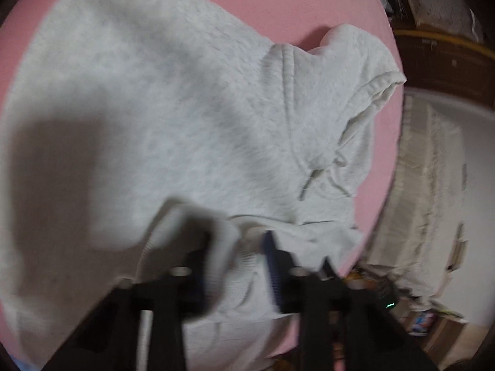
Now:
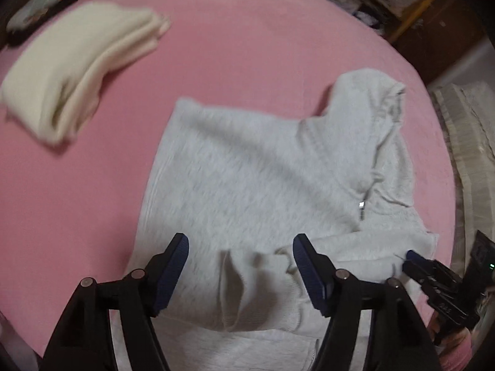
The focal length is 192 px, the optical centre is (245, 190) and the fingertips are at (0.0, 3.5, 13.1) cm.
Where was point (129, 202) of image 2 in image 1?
out of view
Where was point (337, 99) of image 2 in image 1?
[338, 45]
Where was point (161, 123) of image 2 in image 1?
out of view
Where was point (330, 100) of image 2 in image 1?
[330, 42]
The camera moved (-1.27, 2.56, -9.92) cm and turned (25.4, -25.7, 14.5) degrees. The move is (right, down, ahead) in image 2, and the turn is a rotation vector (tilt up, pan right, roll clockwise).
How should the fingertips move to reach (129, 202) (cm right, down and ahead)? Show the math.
In image 1: out of view, so can't triangulate
Depth by eye: about 18.7 cm
Right of the camera: about -13.0 cm
Down from the camera: about 1.3 cm
Offset = (right, down, depth) - fingertips = (-13.0, 1.3, 18.7) - (0.0, 3.5, 13.1) = (-13.0, -2.2, 5.6) cm
Between the fingers? no
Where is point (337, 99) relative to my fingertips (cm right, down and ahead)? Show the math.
In image 1: (338, 45)
Lens distortion: too large to triangulate
Depth by eye: about 25.1 cm
Right of the camera: about 14.5 cm
Down from the camera: about -14.4 cm
Offset = (right, down, depth) - fingertips = (14.5, -14.4, 25.1) - (0.0, 3.5, 13.1) = (14.5, -17.9, 12.0) cm
Between the fingers? no
